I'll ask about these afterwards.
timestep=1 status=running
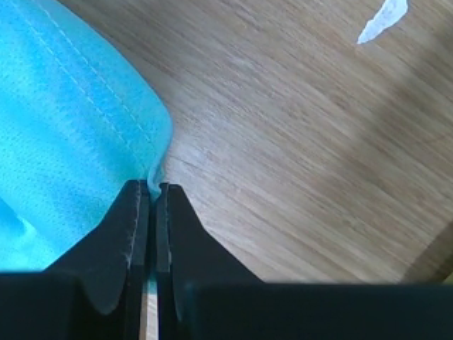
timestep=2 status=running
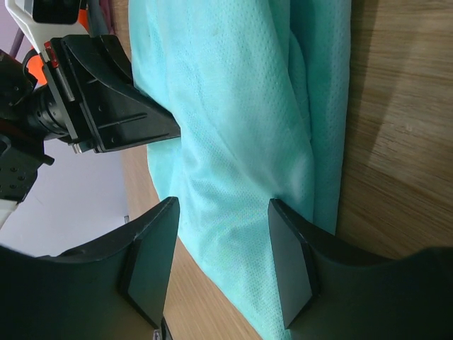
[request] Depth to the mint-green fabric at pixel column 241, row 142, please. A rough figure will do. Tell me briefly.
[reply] The camera is 5 inches from the mint-green fabric at pixel column 241, row 142.
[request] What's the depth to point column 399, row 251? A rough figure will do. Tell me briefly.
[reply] Maybe 4 inches.
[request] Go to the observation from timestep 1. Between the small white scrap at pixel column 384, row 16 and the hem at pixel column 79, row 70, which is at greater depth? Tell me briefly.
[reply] The small white scrap is more distant.
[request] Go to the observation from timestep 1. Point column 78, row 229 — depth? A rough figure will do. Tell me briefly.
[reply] Around 7 inches.
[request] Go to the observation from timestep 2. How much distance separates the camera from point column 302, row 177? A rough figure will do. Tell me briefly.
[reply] Around 5 inches.
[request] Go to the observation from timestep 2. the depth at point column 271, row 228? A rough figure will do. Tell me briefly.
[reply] It's roughly 6 inches from the lens.
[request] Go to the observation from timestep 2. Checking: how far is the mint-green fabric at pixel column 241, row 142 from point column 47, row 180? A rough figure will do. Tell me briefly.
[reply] Somewhere around 30 inches.
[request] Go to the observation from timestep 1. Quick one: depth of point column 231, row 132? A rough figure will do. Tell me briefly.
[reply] I'd estimate 9 inches.
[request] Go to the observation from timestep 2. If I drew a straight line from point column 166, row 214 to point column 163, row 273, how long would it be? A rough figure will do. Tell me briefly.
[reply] ~1 inch
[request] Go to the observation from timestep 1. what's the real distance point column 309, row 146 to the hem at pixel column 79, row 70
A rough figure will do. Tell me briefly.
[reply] roughly 5 inches
